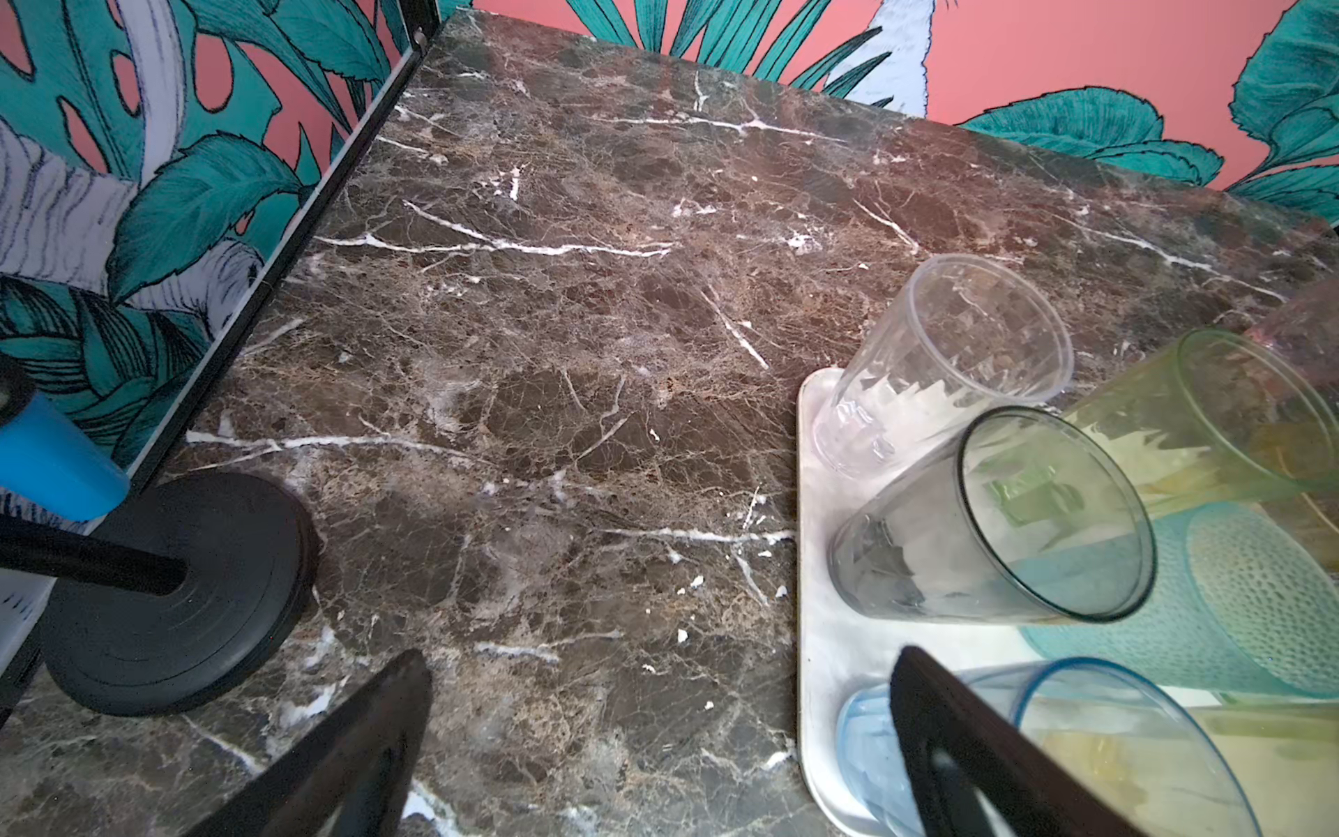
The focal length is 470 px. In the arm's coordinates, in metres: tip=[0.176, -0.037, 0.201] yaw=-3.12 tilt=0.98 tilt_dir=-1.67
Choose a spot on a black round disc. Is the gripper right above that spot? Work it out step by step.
Black round disc: pixel (141, 655)
Going straight down, the gripper lands at: (599, 677)
Offset right in the image ≈ -0.222 m
Offset up in the image ≈ 0.009 m
Image right, in the arm's axes = (cos(yaw), sin(yaw)) = (cos(-3.12), sin(-3.12)) = (-1.000, -0.022)
Image up, in the arm's axes = (-sin(yaw), cos(yaw)) = (0.022, -1.000)
Move = offset right × image right + offset up × image up = -0.222 × (-1.000, -0.022) + 0.009 × (0.022, -1.000) = (0.222, -0.004) m
Target = tip + move = (0.176, -0.037) + (0.222, -0.004) = (0.398, -0.041) m
Length of the move = √(0.222² + (-0.004)²) = 0.222 m
Lined up (within 0.02 m)? 0.222 ≥ 0.02, so no
